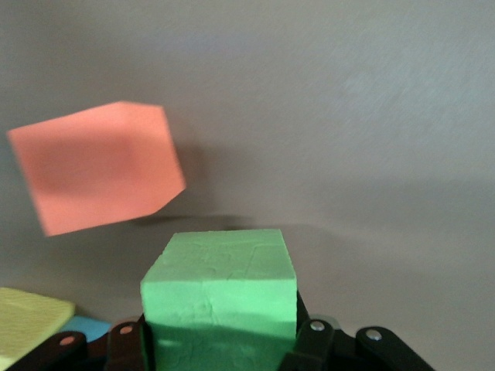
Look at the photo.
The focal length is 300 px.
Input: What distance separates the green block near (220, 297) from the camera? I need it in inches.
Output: 4.2 in.
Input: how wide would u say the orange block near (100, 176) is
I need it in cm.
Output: 5.8 cm.
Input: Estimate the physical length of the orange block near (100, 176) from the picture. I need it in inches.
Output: 3.3 in.
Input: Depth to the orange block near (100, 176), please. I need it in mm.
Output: 150 mm.
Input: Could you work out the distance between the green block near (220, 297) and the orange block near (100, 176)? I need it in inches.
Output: 3.5 in.
